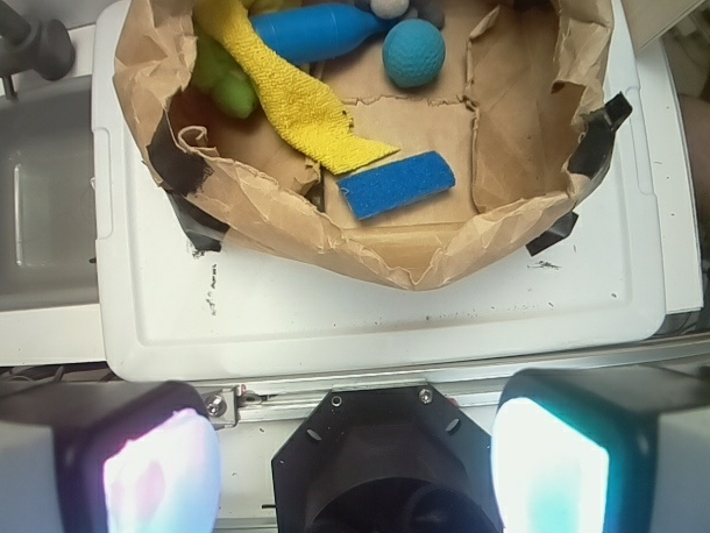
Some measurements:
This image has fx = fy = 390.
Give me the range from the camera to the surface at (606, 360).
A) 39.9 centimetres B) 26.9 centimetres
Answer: B
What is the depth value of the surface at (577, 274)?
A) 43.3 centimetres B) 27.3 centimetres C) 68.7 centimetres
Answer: B
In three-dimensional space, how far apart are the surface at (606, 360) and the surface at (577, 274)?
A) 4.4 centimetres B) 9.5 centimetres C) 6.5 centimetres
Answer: C
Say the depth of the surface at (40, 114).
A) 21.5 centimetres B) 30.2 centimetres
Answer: B
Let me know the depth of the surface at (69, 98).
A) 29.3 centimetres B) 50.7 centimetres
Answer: A
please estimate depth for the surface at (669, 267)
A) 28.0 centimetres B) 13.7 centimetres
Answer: A
